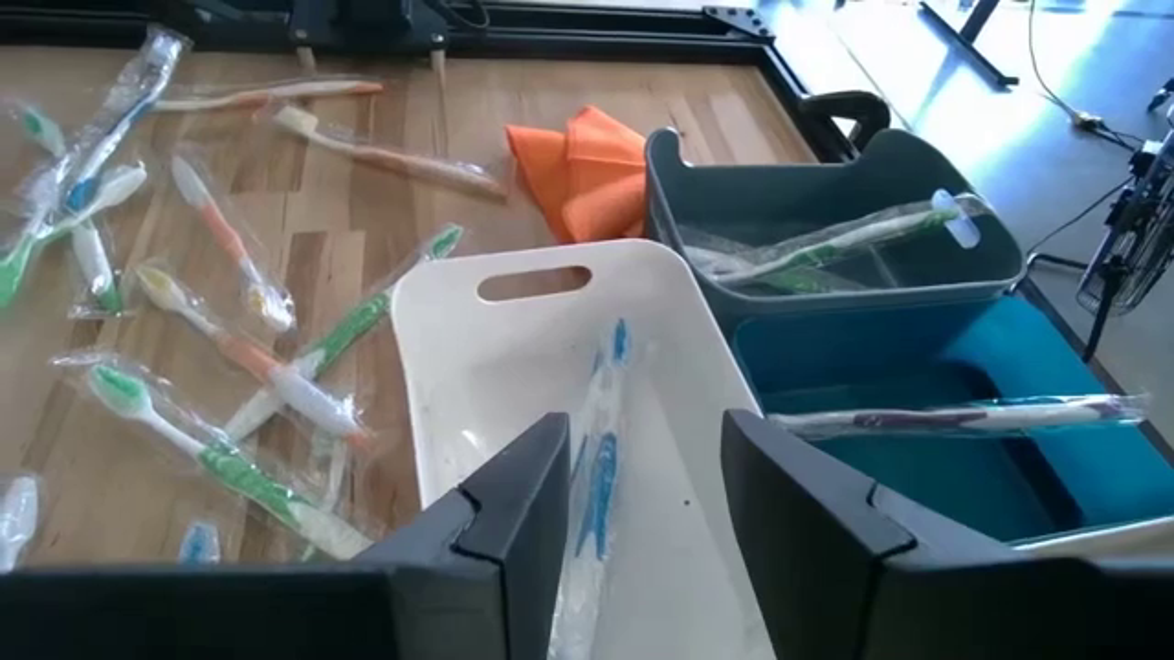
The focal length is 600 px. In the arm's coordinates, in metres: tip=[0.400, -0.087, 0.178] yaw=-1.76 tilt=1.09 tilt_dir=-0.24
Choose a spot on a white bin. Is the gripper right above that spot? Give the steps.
White bin: pixel (479, 349)
Spot straight below the gripper: below the image
Gap right in the image ≈ -0.059 m
Gap up in the image ≈ 0.141 m
Image right, in the arm's axes = (cos(yaw), sin(yaw)) = (cos(-1.76), sin(-1.76)) = (-0.188, -0.982)
Image up, in the arm's axes = (-sin(yaw), cos(yaw)) = (0.982, -0.188)
Move = gap right * image right + gap up * image up = -0.059 * (-0.188, -0.982) + 0.141 * (0.982, -0.188) = (0.150, 0.031) m
Target = tip + move = (0.400, -0.087) + (0.150, 0.031) = (0.550, -0.056) m
Length of the move = sqrt(0.150^2 + 0.031^2) = 0.153 m
Lined up (within 0.02 m)? 0.153 >= 0.02, so no
